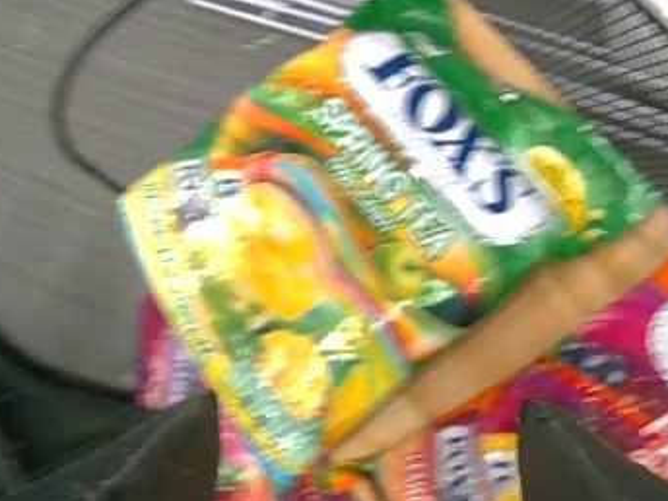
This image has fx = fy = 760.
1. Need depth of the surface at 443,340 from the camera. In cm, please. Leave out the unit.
24.6
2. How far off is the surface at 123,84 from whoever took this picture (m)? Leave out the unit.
0.548
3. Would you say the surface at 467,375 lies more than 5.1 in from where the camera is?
yes
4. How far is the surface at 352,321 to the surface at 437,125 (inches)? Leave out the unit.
2.8
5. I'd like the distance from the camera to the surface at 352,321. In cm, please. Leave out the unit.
25.1
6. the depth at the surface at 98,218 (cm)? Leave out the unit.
52.5
